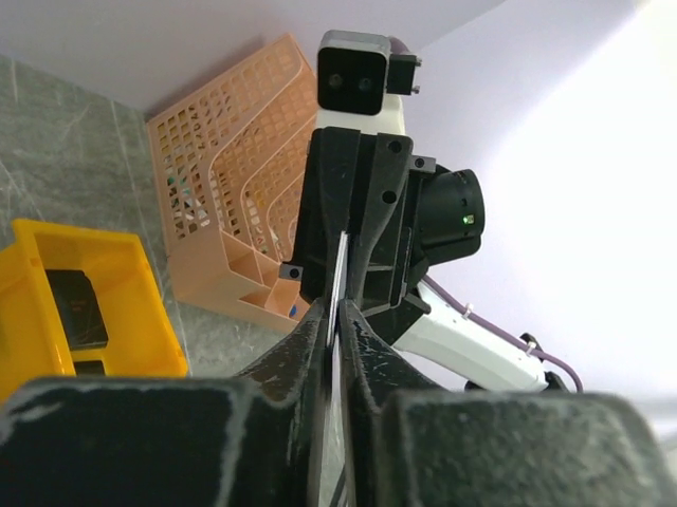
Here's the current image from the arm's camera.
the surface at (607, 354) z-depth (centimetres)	80
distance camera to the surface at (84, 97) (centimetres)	55
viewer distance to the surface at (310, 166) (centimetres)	24
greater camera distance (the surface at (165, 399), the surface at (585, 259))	surface at (585, 259)
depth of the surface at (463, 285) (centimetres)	87
